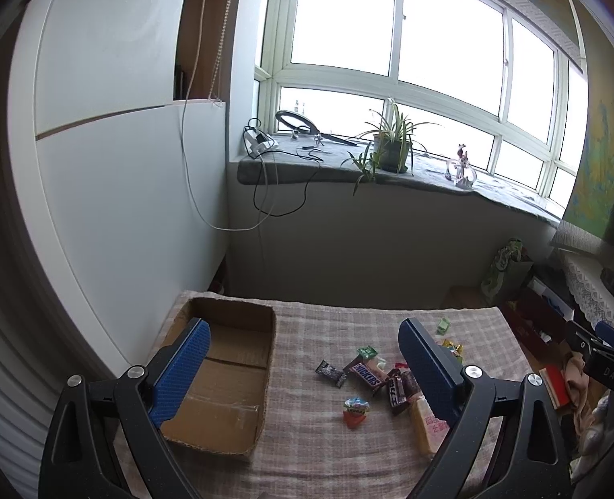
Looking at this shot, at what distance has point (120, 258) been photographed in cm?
29.7

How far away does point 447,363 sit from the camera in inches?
2.88

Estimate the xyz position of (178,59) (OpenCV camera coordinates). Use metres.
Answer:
(-0.387, -0.578, 0.507)

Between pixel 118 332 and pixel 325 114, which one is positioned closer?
pixel 118 332

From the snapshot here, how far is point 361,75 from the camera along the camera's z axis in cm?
116.8

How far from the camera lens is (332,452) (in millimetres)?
259

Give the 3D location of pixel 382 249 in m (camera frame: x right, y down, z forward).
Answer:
(0.276, -0.001, 0.877)

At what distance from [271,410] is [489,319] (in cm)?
56.1

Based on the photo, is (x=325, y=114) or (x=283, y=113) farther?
(x=325, y=114)

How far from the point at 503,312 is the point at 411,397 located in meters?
0.832

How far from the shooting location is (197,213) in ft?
1.913

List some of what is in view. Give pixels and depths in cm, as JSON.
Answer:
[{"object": "white cabinet", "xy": [108, 185], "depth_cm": 24.8}, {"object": "chocolate egg", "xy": [355, 411], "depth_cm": 30.7}, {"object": "empty cardboard box", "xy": [228, 370], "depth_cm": 35.7}, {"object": "plaid-clothed table", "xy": [317, 458], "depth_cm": 25.0}]

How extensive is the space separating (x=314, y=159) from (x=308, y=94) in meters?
0.785

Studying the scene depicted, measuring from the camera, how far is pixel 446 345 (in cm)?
42.7

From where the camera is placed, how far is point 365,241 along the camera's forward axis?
0.860 meters

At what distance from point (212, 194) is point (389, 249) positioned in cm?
63.2

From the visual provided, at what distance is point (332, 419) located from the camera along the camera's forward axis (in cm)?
30.8

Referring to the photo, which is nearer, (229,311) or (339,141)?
(229,311)
